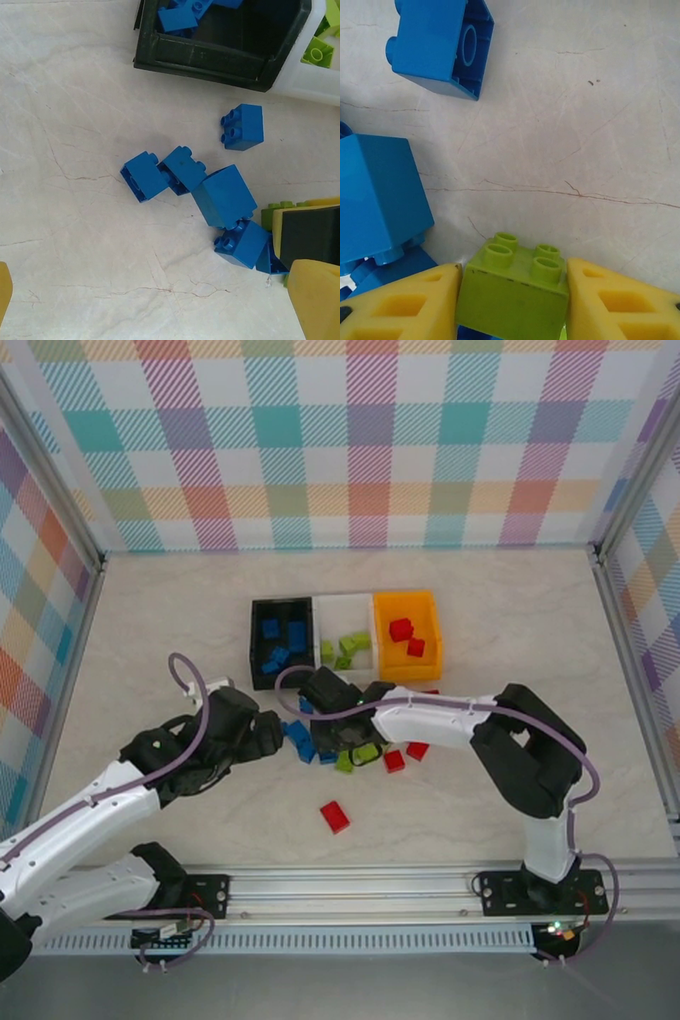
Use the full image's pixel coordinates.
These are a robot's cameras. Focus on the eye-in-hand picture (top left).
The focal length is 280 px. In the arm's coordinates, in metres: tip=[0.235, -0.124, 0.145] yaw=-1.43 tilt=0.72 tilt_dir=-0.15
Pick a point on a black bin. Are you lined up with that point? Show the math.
Black bin: at (208, 67)
Going straight down, the gripper lands at: (107, 253)
Offset right in the image ≈ 0.073 m
Offset up in the image ≈ 0.146 m
Image right, in the arm's axes = (cos(yaw), sin(yaw)) = (cos(-1.43), sin(-1.43)) = (0.140, -0.990)
Image up, in the arm's axes = (-sin(yaw), cos(yaw)) = (0.990, 0.140)
Move = offset right · image right + offset up · image up = 0.073 · (0.140, -0.990) + 0.146 · (0.990, 0.140) = (0.155, -0.052) m
Goal = tip + move = (0.235, -0.124) + (0.155, -0.052) = (0.390, -0.176) m
Length of the move = √(0.155² + (-0.052)²) = 0.163 m
Lined up (within 0.02 m)? 0.163 ≥ 0.02, so no
